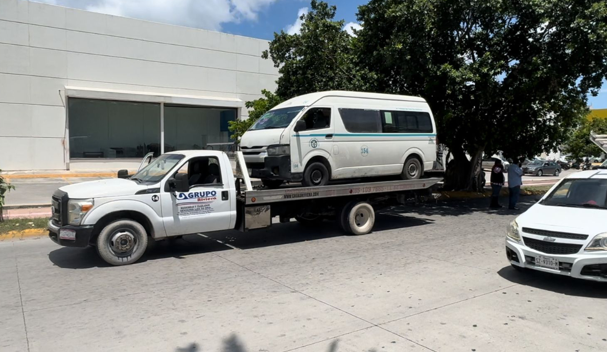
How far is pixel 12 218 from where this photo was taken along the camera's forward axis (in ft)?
39.8

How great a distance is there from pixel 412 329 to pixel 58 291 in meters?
4.64

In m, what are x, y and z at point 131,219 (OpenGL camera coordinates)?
(-2.84, -0.72, -7.83)

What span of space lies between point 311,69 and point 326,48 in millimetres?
829

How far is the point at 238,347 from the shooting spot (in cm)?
452

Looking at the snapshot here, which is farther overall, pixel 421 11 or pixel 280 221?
pixel 421 11

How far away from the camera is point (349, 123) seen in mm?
10199

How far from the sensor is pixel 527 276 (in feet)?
22.8

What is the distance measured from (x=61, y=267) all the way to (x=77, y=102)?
2056 centimetres

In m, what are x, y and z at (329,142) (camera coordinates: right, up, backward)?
(0.55, 0.71, -9.91)

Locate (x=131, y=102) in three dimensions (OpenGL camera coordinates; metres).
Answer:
(-9.88, 4.20, -27.15)

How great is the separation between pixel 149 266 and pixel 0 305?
2.27 m

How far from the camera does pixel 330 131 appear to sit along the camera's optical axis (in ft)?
32.4

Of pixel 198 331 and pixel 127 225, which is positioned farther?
pixel 127 225

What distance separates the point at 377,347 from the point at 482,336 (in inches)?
44.2

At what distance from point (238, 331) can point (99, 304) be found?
79.9 inches

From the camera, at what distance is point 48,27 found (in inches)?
959

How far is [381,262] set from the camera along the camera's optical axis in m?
7.90

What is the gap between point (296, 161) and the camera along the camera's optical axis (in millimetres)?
9429

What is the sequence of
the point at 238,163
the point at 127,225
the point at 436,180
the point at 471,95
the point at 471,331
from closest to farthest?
the point at 471,331
the point at 127,225
the point at 238,163
the point at 436,180
the point at 471,95

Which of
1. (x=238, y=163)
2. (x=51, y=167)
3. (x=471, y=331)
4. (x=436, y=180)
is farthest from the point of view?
(x=51, y=167)

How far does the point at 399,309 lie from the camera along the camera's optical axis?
554cm

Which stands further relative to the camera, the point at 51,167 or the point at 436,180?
the point at 51,167
